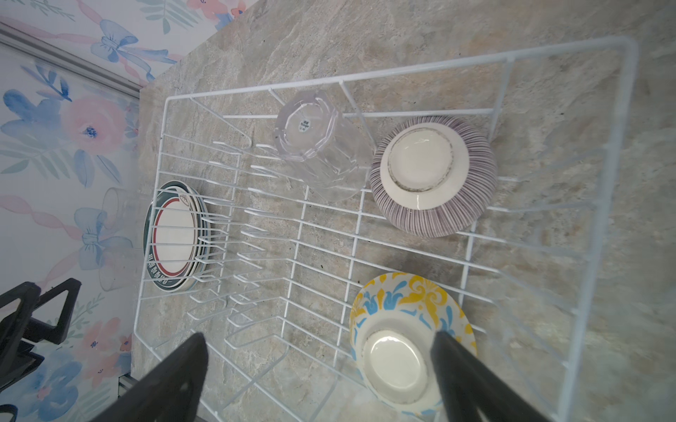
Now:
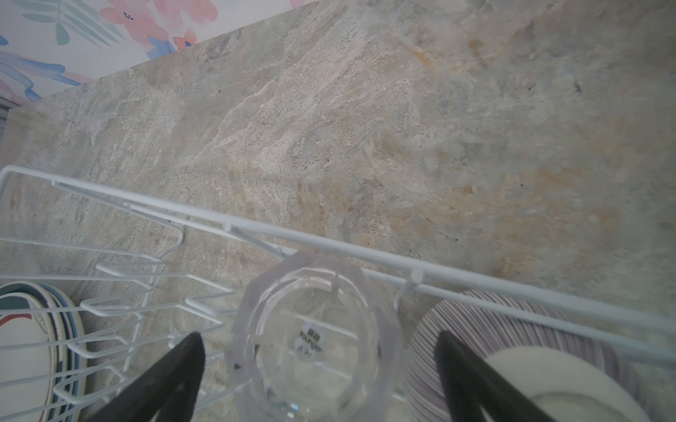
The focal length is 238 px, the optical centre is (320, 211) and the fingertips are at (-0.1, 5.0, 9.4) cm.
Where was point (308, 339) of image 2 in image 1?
[303, 124]
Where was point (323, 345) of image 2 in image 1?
[310, 125]
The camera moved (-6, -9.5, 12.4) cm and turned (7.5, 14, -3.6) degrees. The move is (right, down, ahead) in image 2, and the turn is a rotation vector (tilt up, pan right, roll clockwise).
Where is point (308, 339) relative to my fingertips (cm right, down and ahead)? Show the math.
In image 1: (303, 124)
Lens distortion: small, but non-square pixels can throw off triangulation
Estimated depth ≈ 9.2 cm
Right of the camera ≈ -0.4 cm
Down from the camera ≈ 4.7 cm
Offset = (right, down, depth) - fingertips = (-0.4, 4.7, 9.2) - (-0.1, 5.0, 9.4) = (-0.3, -0.3, -0.2) cm
Would closing now pinch that exact spot? yes
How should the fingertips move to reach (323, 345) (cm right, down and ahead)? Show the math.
In image 1: (310, 125)
Lens distortion: small, but non-square pixels can throw off triangulation
Estimated depth ≈ 9.0 cm
Right of the camera ≈ 0.1 cm
Down from the camera ≈ 4.8 cm
Offset = (right, down, depth) - fingertips = (0.1, 4.8, 9.0) - (-0.1, 5.0, 9.4) = (0.2, -0.2, -0.4) cm
Would closing now pinch that exact spot? yes
